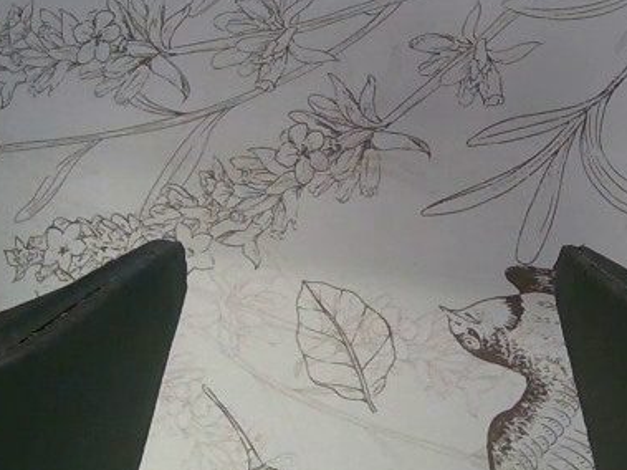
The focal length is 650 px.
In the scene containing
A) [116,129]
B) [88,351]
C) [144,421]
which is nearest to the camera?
[88,351]

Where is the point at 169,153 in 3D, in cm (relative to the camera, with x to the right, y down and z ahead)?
(-5.5, -3.2, 25.5)

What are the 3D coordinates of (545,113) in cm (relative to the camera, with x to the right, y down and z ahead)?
(8.2, -4.3, 22.0)

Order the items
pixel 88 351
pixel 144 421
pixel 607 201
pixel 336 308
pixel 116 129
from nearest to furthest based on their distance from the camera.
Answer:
pixel 88 351
pixel 144 421
pixel 607 201
pixel 336 308
pixel 116 129

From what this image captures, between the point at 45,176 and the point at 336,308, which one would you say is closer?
the point at 336,308

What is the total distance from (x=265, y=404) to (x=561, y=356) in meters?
0.104

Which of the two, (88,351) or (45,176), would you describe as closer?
(88,351)

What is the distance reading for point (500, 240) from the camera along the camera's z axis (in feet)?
0.724

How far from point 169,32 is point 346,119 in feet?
0.270

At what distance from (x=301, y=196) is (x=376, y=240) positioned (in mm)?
32

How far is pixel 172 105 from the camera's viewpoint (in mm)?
257

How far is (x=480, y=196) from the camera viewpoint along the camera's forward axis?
224 mm

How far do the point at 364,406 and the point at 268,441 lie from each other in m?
0.037

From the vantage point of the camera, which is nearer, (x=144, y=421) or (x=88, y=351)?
(x=88, y=351)

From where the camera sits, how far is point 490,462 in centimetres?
21.7

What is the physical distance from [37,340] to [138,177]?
0.564 feet

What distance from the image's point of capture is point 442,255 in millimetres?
226

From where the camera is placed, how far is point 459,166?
8.91 inches

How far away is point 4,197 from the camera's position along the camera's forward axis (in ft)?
0.895

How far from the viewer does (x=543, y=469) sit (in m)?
0.212

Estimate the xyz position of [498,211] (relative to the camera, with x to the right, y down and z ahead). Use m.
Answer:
(0.065, -0.008, 0.222)

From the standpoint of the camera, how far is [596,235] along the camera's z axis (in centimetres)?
21.3

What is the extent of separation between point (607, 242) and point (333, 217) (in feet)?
0.314
